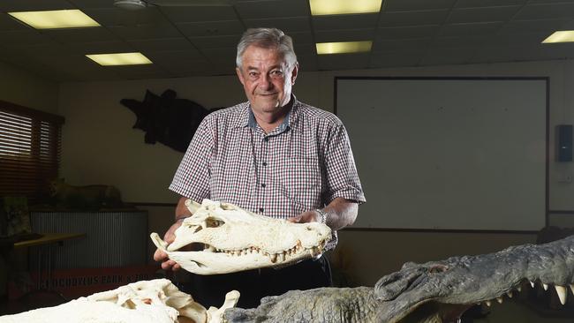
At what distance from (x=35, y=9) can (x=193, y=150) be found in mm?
3789

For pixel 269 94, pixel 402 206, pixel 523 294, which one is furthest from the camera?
pixel 402 206

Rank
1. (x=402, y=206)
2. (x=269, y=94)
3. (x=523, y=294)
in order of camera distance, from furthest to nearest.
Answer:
1. (x=402, y=206)
2. (x=523, y=294)
3. (x=269, y=94)

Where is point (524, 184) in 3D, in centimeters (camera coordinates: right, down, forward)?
(309, 30, 757)

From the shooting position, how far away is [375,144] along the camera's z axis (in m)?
7.76

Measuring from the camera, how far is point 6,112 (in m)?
6.95

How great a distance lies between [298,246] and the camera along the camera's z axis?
4.30 feet

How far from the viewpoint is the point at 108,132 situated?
8250mm

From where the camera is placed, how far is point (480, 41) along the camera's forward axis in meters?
6.63

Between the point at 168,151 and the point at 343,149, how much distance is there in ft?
20.8

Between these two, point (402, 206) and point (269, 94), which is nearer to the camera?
point (269, 94)

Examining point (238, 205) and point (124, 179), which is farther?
point (124, 179)

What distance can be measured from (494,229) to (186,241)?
675 cm

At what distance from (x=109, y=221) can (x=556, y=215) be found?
560 centimetres

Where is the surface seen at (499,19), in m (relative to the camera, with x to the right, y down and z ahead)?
(2.13, -1.42, 5.84)

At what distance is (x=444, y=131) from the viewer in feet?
25.3

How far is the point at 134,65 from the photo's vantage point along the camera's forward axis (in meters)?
7.32

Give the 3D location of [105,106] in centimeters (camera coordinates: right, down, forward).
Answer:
(-257, -78, 827)

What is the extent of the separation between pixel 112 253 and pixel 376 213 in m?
3.35

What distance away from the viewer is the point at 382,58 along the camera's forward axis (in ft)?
23.8

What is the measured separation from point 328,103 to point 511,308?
11.1ft

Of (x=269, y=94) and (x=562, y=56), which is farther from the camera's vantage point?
(x=562, y=56)

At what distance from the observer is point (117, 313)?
1053 millimetres
